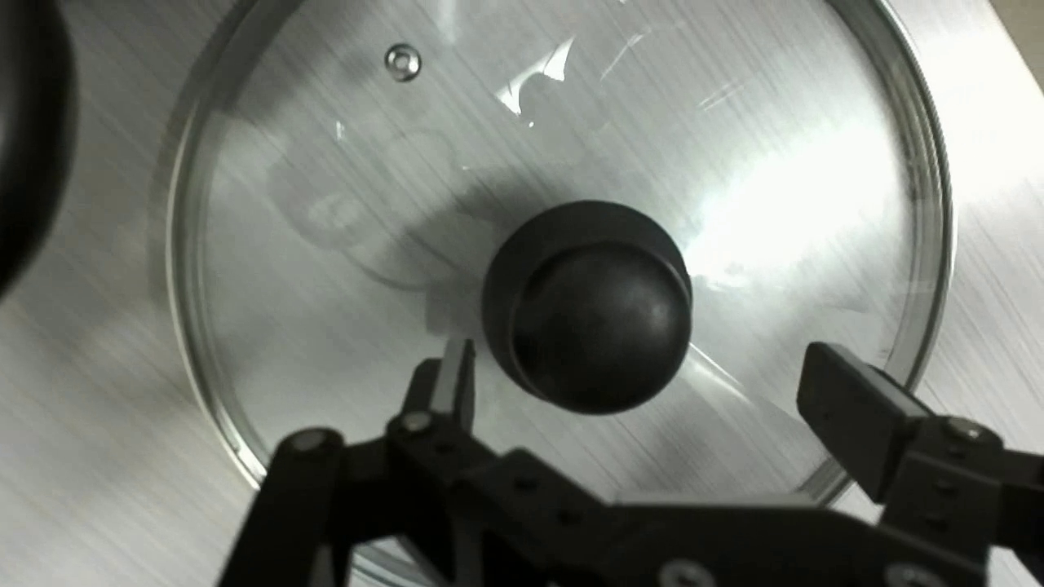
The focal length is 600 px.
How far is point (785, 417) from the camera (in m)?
0.222
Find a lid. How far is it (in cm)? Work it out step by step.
Position in the image: (411, 121)
Endpoints: (170, 249), (949, 249)
Apparent span = 949 − 170 = 779 px
True span ≈ 26.4 cm
Depth = focal length × true span / apparent span = 600 × 26.4 / 779 = 20.3 cm
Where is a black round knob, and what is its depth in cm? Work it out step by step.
Position in the image: (585, 290)
Endpoints: (586, 201), (586, 412)
Apparent span = 412 − 201 = 211 px
True span ≈ 5.9 cm
Depth = focal length × true span / apparent span = 600 × 5.9 / 211 = 16.8 cm
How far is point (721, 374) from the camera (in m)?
0.217
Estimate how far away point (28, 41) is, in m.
0.083
